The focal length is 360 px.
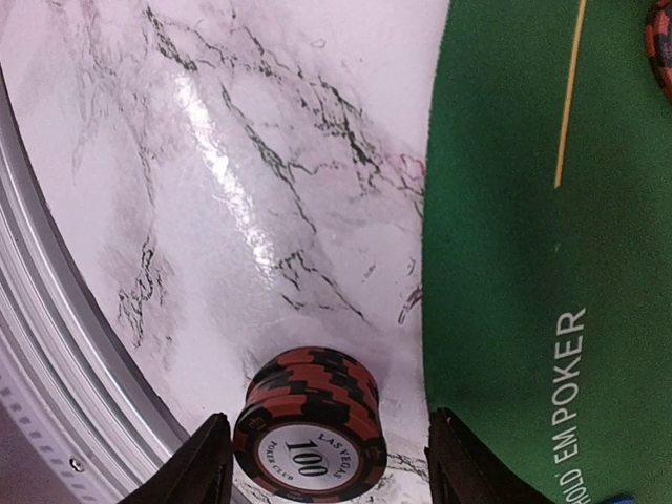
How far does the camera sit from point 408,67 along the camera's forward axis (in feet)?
0.27

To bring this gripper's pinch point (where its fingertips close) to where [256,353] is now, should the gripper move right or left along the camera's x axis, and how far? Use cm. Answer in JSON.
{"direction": "left", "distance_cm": 2.3}

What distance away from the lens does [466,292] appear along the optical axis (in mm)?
94

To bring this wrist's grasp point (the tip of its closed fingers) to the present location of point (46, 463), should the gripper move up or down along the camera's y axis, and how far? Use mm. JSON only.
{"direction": "down", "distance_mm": 87}

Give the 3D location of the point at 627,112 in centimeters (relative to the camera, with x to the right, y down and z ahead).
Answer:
(8.7, -4.0, 7.5)

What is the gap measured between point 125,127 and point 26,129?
53mm

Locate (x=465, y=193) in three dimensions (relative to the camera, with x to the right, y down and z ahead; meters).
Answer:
(0.035, -0.014, 0.088)

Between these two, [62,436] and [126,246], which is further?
[62,436]

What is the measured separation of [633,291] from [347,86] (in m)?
0.11

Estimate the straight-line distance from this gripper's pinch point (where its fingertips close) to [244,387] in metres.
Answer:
0.04

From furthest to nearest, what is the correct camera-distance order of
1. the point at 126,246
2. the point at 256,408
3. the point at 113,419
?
the point at 113,419 → the point at 126,246 → the point at 256,408

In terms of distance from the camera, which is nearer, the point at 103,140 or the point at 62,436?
the point at 103,140

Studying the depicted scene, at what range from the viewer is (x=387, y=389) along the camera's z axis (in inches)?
4.20

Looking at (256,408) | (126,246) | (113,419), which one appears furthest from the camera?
(113,419)

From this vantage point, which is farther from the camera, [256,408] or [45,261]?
[45,261]

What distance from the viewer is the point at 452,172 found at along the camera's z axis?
3.42 inches

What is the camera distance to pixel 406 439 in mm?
111

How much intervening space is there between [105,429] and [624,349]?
21.7 cm

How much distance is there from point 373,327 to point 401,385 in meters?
0.02

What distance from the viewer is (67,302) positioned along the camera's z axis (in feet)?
0.38

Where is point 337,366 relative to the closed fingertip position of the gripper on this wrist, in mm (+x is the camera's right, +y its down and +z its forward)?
(2, -20, 2)

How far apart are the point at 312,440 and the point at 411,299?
46 mm

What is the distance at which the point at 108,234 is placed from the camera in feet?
0.34

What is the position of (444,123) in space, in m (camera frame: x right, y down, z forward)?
(0.029, -0.032, 0.084)

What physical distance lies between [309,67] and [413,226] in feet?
0.16

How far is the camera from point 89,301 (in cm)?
11.4

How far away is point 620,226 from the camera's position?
8.4 centimetres
